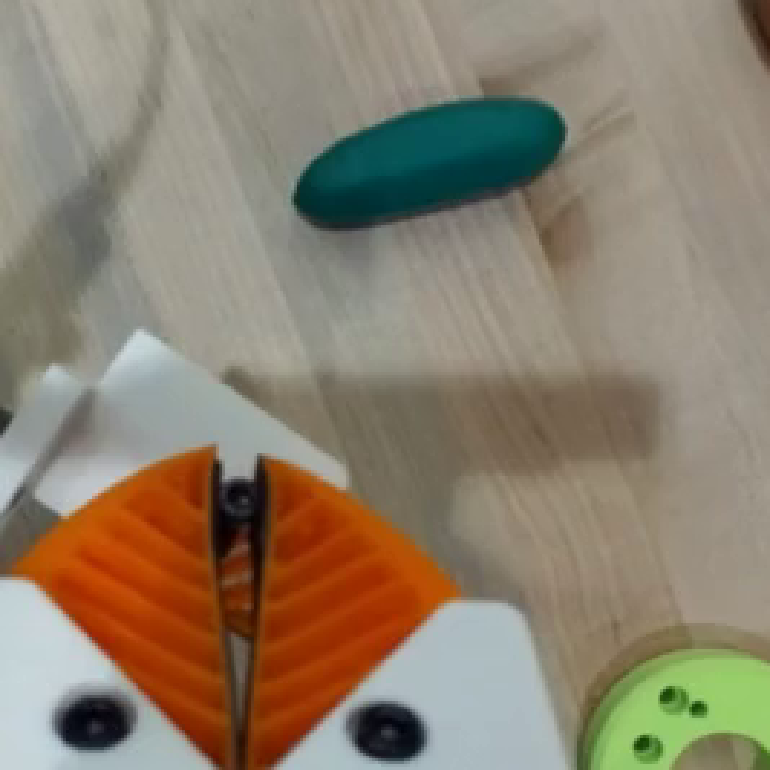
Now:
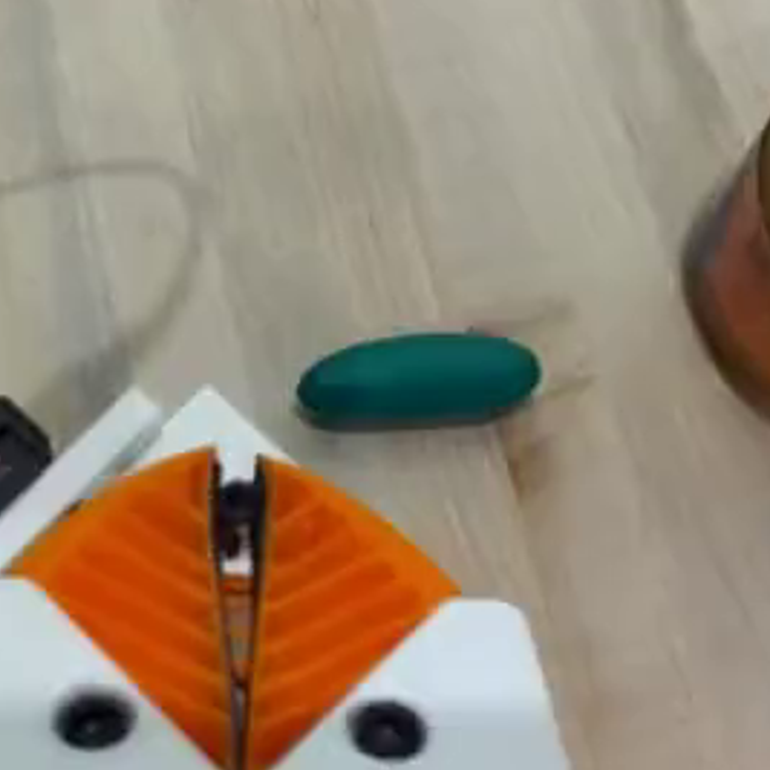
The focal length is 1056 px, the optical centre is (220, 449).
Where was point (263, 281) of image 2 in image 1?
[243, 66]
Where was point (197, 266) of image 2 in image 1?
[167, 62]
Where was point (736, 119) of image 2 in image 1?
out of view
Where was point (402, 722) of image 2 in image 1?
on the gripper
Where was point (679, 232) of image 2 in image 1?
out of view
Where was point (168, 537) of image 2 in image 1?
on the gripper
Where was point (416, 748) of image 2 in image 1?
on the gripper
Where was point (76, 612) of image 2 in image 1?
on the gripper
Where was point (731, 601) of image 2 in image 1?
out of view
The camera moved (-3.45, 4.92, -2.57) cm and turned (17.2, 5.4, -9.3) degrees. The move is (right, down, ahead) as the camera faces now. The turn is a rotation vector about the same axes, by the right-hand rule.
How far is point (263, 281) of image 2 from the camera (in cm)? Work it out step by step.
In image 1: (243, 66)
Lens distortion: small
With the camera's turn undone = (243, 66) rotated by (-17.2, -5.4, 9.3) degrees = (178, 398)
Disparity in y = 398 - 281 = 117 px
Pixels from centre = 398 - 449 = -51 px
Depth = (focal length · move down - pixels from centre · move ahead) / disparity = (1056 · 4.92 - (-51) · (-2.57)) / 117 = (5195.52 - 131.07) / 117 = 5064.45 / 117 = 43.3 cm
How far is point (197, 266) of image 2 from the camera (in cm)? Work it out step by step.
In image 1: (167, 62)
Lens distortion: small
With the camera's turn undone = (167, 62) rotated by (-17.2, -5.4, 9.3) degrees = (108, 381)
Disparity in y = 381 - 266 = 115 px
Pixels from centre = 381 - 449 = -68 px
Depth = (focal length · move down - pixels from centre · move ahead) / disparity = (1056 · 4.92 - (-68) · (-2.57)) / 115 = (5195.52 - 174.76) / 115 = 5020.76 / 115 = 43.7 cm
